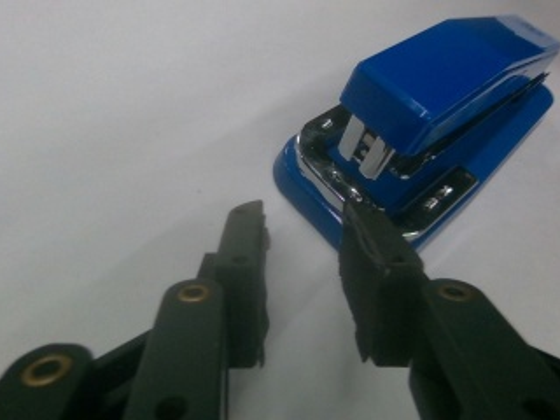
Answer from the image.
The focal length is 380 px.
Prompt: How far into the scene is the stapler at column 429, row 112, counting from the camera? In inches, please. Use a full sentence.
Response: From the viewpoint of this photo, the stapler at column 429, row 112 is 3.4 inches away.

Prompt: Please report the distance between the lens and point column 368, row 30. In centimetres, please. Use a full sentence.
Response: The estimated depth of point column 368, row 30 from the camera is 19.7 centimetres.

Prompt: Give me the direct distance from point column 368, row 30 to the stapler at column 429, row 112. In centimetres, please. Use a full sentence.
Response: The distance separating point column 368, row 30 and the stapler at column 429, row 112 is roughly 13.1 centimetres.

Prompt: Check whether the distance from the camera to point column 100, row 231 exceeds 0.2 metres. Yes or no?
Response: No.

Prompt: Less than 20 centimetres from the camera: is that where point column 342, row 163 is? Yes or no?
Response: Yes.

